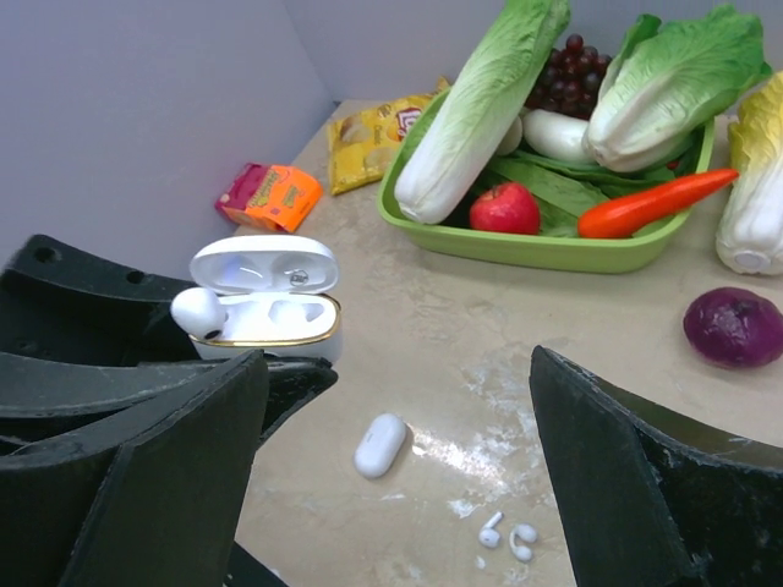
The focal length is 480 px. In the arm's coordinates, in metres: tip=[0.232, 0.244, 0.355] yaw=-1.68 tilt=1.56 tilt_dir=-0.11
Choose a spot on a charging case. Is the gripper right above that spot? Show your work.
Charging case: at (270, 280)
Where the gripper would land: (544, 564)
Error right in the picture ≈ -0.045 m
Error up in the picture ≈ 0.036 m
Picture right, in the arm's axes = (cos(yaw), sin(yaw)) = (cos(-1.68), sin(-1.68)) = (-0.109, -0.994)
Picture up, in the arm's axes = (-sin(yaw), cos(yaw)) = (0.994, -0.109)
Move = error right · picture right + error up · picture up = -0.045 · (-0.109, -0.994) + 0.036 · (0.994, -0.109) = (0.041, 0.041) m
Target = tip + move = (0.232, 0.244) + (0.041, 0.041) = (0.273, 0.285) m
Distance to move = √(0.041² + 0.041²) = 0.058 m
Lined up (within 0.02 m)? 0.058 ≥ 0.02, so no
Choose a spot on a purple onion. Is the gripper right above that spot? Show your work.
Purple onion: at (732, 324)
Where the gripper would land: (544, 564)
Error right in the picture ≈ 0.191 m
Error up in the picture ≈ 0.155 m
Picture right, in the arm's axes = (cos(yaw), sin(yaw)) = (cos(-1.68), sin(-1.68)) = (-0.109, -0.994)
Picture up, in the arm's axes = (-sin(yaw), cos(yaw)) = (0.994, -0.109)
Move = error right · picture right + error up · picture up = 0.191 · (-0.109, -0.994) + 0.155 · (0.994, -0.109) = (0.133, -0.207) m
Target = tip + move = (0.232, 0.244) + (0.133, -0.207) = (0.365, 0.037) m
Distance to move = √(0.133² + (-0.207)²) = 0.246 m
Lined up (within 0.02 m)? 0.246 ≥ 0.02, so no
